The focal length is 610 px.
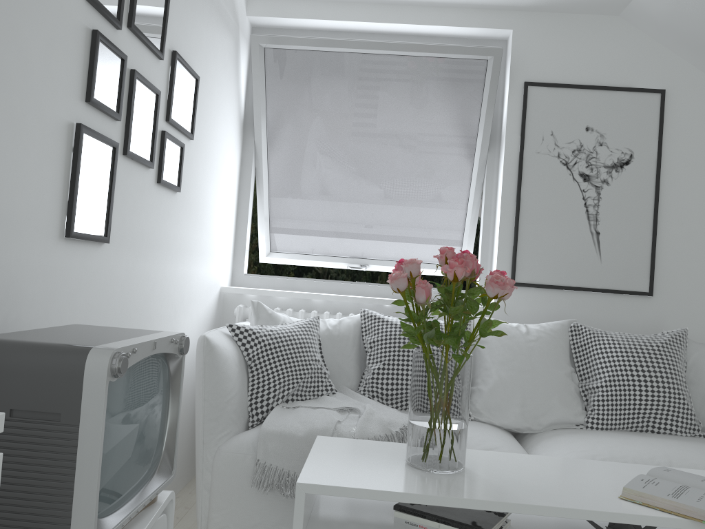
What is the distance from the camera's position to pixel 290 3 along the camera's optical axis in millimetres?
3291

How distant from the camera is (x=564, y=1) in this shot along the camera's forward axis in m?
3.08

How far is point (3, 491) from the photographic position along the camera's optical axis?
3.42 ft

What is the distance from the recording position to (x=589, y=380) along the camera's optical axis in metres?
2.67

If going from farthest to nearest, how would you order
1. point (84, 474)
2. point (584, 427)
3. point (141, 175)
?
point (584, 427), point (141, 175), point (84, 474)

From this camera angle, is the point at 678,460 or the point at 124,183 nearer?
the point at 124,183

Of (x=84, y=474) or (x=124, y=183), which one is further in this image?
(x=124, y=183)

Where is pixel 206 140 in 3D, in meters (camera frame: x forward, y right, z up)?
(2.77, -0.66, 0.56)

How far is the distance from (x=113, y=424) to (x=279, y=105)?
2.51 metres

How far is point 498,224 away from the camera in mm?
3231

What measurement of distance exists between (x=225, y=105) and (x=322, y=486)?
6.99 feet

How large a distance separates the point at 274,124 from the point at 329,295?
40.1 inches

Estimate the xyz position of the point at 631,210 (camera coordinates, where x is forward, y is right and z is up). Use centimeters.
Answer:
(315, 144, 28)

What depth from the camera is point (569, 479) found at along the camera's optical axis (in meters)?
1.64

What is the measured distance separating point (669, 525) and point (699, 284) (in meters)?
2.09

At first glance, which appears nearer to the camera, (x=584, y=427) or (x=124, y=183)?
(x=124, y=183)

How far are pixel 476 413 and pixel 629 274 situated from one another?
1.20 metres

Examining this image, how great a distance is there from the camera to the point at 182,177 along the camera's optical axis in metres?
2.49

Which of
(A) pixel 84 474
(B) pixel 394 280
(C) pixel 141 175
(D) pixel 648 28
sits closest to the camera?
(A) pixel 84 474

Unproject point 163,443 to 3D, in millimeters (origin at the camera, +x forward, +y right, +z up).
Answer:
(1412, -437, -413)

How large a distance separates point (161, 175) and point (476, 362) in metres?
1.55

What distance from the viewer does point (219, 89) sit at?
291 centimetres

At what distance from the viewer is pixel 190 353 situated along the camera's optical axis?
9.04 ft
